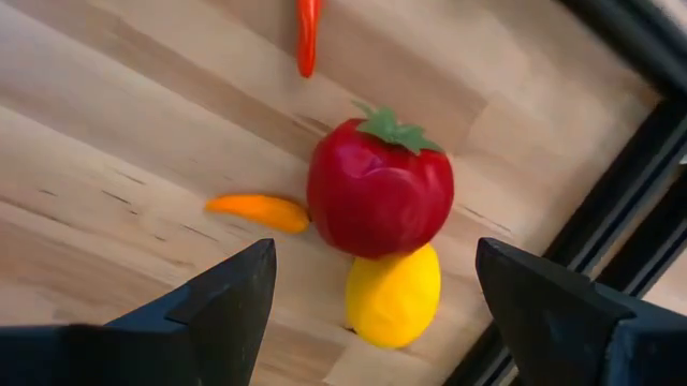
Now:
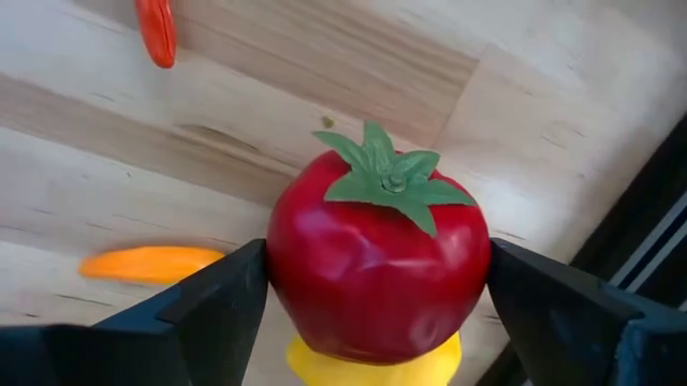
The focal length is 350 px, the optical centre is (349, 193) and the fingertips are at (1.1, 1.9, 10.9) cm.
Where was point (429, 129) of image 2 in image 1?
[454, 140]
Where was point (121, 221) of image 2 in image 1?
[242, 175]
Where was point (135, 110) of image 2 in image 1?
[276, 103]
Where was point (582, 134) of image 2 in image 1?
[553, 157]
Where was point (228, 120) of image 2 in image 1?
[329, 117]
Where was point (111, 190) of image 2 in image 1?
[244, 153]
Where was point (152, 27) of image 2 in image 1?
[305, 51]
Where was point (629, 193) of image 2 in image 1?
[583, 205]
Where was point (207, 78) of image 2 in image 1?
[323, 89]
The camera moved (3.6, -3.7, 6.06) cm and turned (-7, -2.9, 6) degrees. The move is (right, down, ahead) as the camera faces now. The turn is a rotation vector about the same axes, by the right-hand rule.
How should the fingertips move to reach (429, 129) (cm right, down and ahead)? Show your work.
Same point in image 1: (454, 140)
Lens distortion: small
Corrected for the turn = (454, 140) rotated by (7, 2.9, -6) degrees = (468, 82)
Parallax in y = 82 - 129 = -47 px
Pixels from centre = 82 - 193 = -111 px
Depth = (focal length × move down - pixels from centre × move ahead) / parallax = (350 × (-3.7) - (-111) × 6.06) / (-47) = (-1295 - (-672.66)) / (-47) = -622.34 / (-47) = 13.2 cm
Right of the camera = (x - centre x) × depth / focal length = (429 - 349) × 13.2 / 350 = 3.0 cm
Down from the camera = (y - centre y) × depth / focal length = (129 - 193) × 13.2 / 350 = -2.4 cm
Offset = (right, down, depth) - fingertips = (3.0, -2.4, 13.2) - (1.1, 1.9, 10.9) = (1.9, -4.3, 2.3) cm
Between the fingers? no
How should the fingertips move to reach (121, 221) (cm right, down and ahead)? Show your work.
Same point in image 1: (242, 175)
Lens distortion: small
Corrected for the turn = (242, 175) rotated by (7, 2.9, -6) degrees = (256, 143)
Parallax in x = 256 - 121 = 135 px
Pixels from centre = 256 - 349 = -93 px
Depth = (focal length × move right - pixels from centre × move ahead) / parallax = (350 × 3.6 - (-93) × 6.06) / 135 = (1260 - (-563.58)) / 135 = 1823.58 / 135 = 13.5 cm
Right of the camera = (x - centre x) × depth / focal length = (121 - 349) × 13.5 / 350 = -8.8 cm
Down from the camera = (y - centre y) × depth / focal length = (221 - 193) × 13.5 / 350 = 1.1 cm
Offset = (right, down, depth) - fingertips = (-8.8, 1.1, 13.5) - (1.1, 1.9, 10.9) = (-9.9, -0.8, 2.6) cm
Between the fingers? no
